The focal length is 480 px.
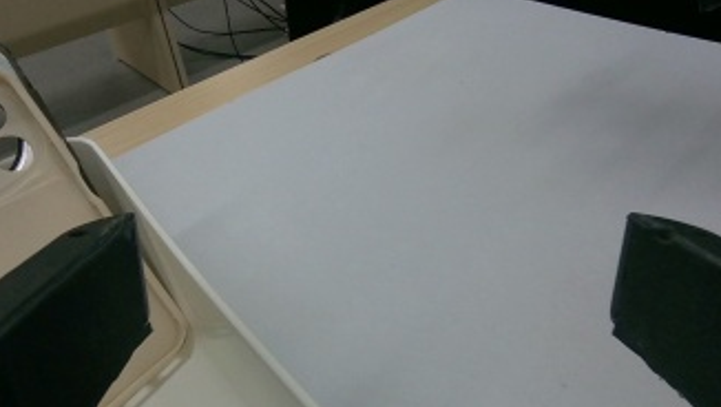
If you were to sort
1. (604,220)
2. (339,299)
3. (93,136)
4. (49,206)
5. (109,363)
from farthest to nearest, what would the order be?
1. (93,136)
2. (604,220)
3. (339,299)
4. (49,206)
5. (109,363)

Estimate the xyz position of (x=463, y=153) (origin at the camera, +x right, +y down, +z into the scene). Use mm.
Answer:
(80, -39, 379)

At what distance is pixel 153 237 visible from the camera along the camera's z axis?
20.1 cm

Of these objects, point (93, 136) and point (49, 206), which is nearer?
point (49, 206)

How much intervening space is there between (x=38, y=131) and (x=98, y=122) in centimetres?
168.8

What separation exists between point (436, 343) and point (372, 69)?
315 mm

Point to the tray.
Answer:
(206, 306)

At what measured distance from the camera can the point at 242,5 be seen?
7.175 ft

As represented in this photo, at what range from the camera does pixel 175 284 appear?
0.718 ft

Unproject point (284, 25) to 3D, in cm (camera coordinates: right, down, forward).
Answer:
(-35.3, -82.1, 218.0)

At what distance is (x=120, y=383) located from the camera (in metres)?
0.232

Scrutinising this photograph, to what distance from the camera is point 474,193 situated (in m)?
0.344

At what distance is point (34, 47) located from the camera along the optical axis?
1.389 metres

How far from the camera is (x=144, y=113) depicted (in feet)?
1.582

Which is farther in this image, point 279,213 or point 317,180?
point 317,180

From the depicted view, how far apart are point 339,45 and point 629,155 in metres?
0.351

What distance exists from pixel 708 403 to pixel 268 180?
1.028 ft

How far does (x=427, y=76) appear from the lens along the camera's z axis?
474mm
